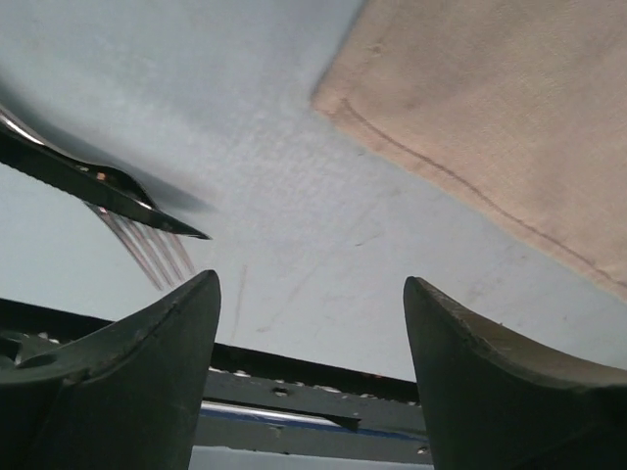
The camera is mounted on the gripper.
From the camera, how far is the black knife near (43, 166), in millimetres? Roughly is fine. Write numbers in words.
=> one hundred sixty millimetres
The napkin near (533, 127) is how far from the camera, in millimetres? Roughly is fine. Write numbers in words.
=> one hundred eighty-seven millimetres
Which one is deeper in the image, the spot at pixel (263, 346) or the spot at pixel (172, 187)?
=> the spot at pixel (263, 346)
Next: depth of the spot at pixel (281, 121) minus depth of the spot at pixel (435, 395). [millimetres] Roughly is fine. Write numbers in words.
=> sixty millimetres
Estimate the camera's range to the spot at pixel (399, 102). [millimetres] Roughly is fine. Write numbers in words.
=> one hundred seventy millimetres
What's the distance to the spot at pixel (135, 122) from the camera position, in millimetres? Roughly is fine. Write numbers in words.
=> one hundred sixty-one millimetres
distance camera the spot at pixel (64, 222)
[millimetres] Roughly is fine. Write numbers in words.
=> one hundred eighty-nine millimetres
